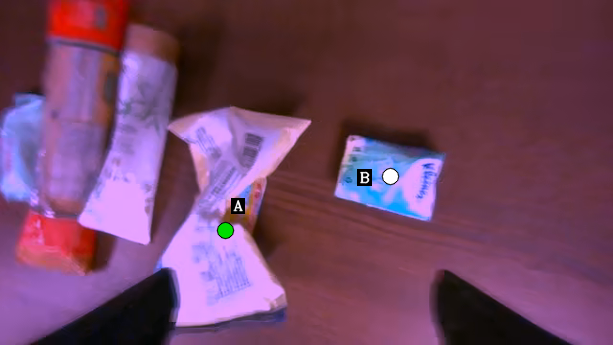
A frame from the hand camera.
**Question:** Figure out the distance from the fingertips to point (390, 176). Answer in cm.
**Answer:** 15.8 centimetres

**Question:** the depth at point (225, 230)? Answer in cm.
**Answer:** 22.5 centimetres

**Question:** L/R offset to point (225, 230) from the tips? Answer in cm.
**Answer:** Left: 5.7 centimetres

